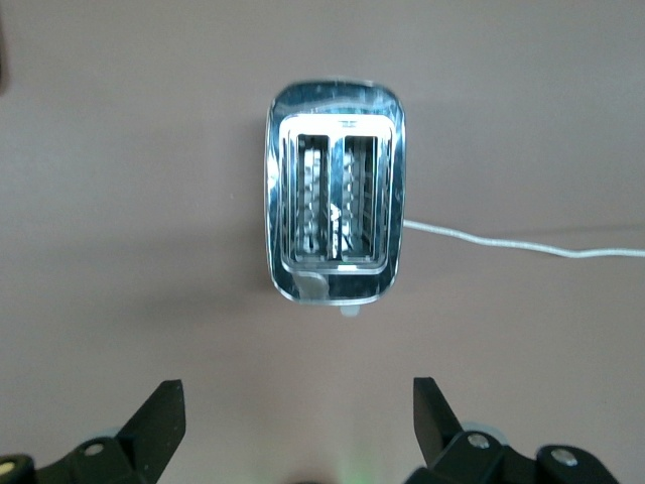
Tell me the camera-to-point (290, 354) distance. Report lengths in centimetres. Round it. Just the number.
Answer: 66
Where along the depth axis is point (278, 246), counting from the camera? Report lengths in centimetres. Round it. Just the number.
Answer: 44
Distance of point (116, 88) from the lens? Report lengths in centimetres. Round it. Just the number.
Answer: 57
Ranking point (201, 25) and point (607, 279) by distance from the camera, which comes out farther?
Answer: point (607, 279)
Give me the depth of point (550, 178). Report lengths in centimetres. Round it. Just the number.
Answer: 62
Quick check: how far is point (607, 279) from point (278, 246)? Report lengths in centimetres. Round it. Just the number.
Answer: 57
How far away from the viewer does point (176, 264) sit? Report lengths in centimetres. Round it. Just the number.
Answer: 62
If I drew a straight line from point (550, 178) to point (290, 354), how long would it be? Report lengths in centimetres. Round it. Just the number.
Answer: 51
